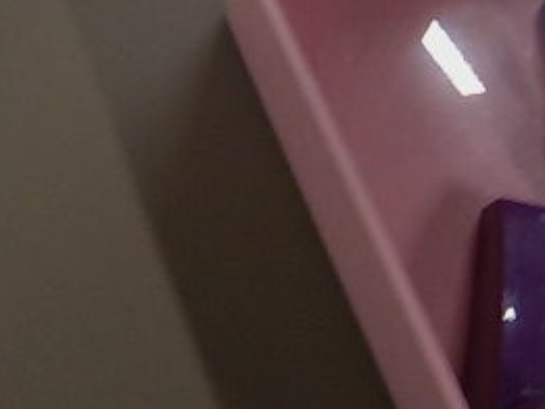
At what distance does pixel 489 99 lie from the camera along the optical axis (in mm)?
382

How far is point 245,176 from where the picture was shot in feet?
1.20

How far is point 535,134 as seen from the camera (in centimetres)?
38.1

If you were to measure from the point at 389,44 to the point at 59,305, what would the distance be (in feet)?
0.53

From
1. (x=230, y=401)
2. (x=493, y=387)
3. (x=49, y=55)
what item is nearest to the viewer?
(x=493, y=387)

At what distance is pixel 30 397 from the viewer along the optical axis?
0.34 m

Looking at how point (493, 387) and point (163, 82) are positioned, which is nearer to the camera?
point (493, 387)

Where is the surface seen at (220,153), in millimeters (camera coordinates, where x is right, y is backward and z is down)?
(-20, -367, -19)

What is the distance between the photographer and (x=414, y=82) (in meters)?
0.38

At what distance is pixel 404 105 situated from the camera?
0.38 metres

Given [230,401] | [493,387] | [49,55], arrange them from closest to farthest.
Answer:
[493,387]
[230,401]
[49,55]

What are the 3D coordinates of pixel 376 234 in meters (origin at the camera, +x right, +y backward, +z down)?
(0.027, -0.260, 0.008)

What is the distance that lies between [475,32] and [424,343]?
17.3 centimetres

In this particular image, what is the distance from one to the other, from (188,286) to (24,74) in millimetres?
104

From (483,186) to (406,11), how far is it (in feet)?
0.25

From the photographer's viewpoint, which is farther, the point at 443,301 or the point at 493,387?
the point at 443,301

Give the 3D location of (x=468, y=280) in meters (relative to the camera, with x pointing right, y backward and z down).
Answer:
(0.071, -0.365, 0.027)

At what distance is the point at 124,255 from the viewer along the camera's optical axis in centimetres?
35.5

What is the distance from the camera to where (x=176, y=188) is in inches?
14.26

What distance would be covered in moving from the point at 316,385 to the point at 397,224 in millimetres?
66

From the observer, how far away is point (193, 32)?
0.38 m

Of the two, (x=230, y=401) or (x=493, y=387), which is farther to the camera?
(x=230, y=401)

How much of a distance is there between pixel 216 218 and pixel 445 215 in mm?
85
